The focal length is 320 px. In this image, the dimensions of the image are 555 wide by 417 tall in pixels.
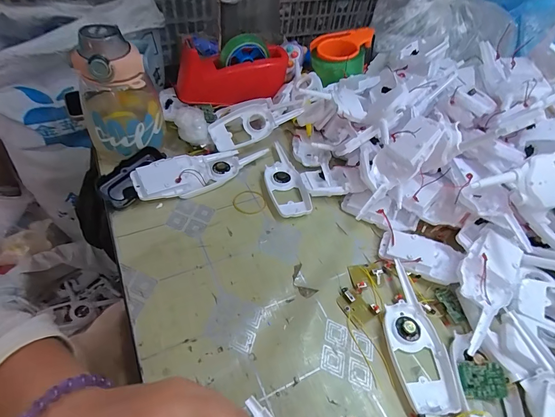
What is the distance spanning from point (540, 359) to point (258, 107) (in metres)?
0.50

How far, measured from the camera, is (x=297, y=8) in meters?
1.18

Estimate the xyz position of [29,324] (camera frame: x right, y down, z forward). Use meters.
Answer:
(-0.213, 0.100, 0.274)

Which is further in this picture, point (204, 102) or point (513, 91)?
point (204, 102)

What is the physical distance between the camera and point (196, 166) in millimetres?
489

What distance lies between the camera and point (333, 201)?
496 mm

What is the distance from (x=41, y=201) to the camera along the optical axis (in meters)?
0.84

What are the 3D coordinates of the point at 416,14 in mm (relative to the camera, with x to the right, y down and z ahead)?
(279, -390, 640)

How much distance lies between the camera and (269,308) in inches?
14.64

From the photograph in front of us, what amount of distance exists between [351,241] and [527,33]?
0.63 meters

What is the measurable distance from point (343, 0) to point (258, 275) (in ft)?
4.12

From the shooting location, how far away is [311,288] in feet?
1.29

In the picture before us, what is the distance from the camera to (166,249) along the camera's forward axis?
41.1 cm

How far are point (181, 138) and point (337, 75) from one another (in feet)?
1.02

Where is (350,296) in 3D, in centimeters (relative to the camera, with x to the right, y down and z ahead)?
(8.8, 10.7, 38.8)

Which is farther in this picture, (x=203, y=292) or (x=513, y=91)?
(x=513, y=91)

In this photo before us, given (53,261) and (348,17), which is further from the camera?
(348,17)

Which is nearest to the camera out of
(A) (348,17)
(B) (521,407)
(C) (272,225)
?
(B) (521,407)

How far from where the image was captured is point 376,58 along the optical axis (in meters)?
0.65

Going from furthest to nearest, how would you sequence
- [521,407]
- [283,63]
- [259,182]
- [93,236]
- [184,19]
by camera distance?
[184,19] → [93,236] → [283,63] → [259,182] → [521,407]

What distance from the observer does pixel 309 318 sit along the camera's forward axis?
36.9 cm

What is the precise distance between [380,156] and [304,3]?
0.98m

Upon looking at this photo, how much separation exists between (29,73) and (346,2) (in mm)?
1122
